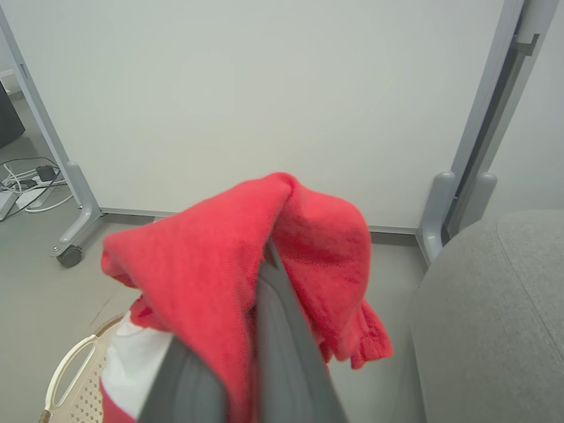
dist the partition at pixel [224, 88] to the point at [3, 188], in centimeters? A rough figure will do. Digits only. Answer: 116
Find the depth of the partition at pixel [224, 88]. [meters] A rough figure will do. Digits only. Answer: 0.58
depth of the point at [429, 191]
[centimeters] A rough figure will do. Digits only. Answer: 68
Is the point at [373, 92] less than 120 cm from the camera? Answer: Yes.
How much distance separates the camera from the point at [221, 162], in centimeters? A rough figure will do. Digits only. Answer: 69
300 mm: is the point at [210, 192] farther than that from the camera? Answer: Yes.
